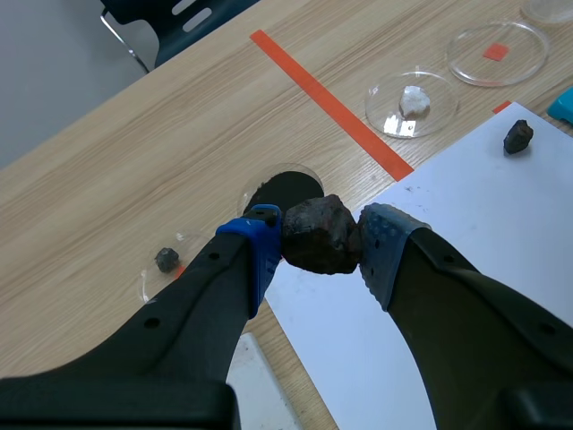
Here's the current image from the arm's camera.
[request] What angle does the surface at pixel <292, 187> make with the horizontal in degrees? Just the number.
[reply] 1
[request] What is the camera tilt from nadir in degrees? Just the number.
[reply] 33
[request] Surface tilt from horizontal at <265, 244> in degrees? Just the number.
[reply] 87
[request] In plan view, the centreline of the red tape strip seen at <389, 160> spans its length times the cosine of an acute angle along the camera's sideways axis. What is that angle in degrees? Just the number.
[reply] 60
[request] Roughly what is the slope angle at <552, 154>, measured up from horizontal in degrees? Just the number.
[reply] 0
